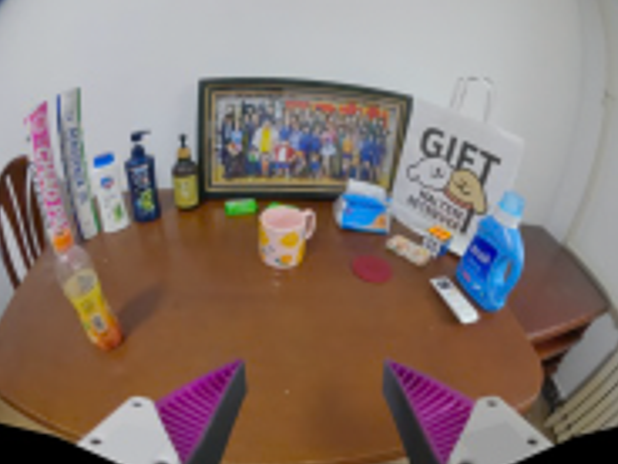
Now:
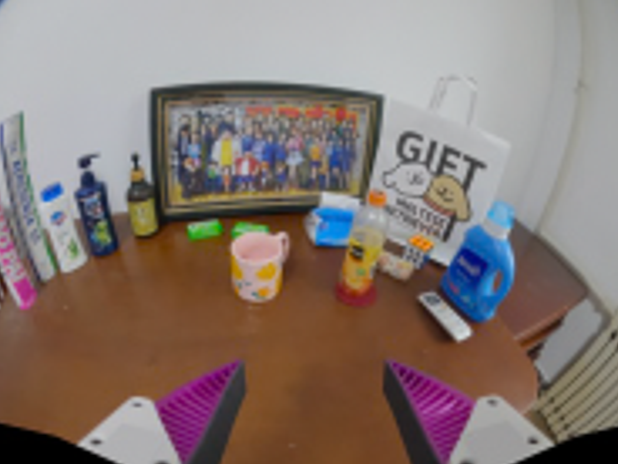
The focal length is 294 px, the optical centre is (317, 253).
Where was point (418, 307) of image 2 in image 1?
[429, 289]
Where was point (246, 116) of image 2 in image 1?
[285, 108]
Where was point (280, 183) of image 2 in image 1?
[314, 171]
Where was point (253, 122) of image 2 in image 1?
[291, 115]
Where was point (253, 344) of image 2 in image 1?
[270, 302]
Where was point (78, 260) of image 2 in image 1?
[121, 223]
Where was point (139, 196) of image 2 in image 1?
[183, 172]
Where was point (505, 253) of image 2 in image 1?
[515, 243]
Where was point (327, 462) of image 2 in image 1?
[318, 411]
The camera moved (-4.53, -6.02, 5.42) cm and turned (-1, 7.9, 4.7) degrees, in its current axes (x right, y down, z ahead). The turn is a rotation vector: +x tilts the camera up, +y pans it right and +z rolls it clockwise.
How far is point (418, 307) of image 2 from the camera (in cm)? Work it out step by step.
In image 1: (429, 289)
Lens distortion: too large to triangulate
Depth by eye: about 57.7 cm
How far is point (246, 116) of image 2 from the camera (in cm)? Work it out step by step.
In image 1: (285, 108)
Lens distortion: too large to triangulate
Depth by eye: about 65.9 cm
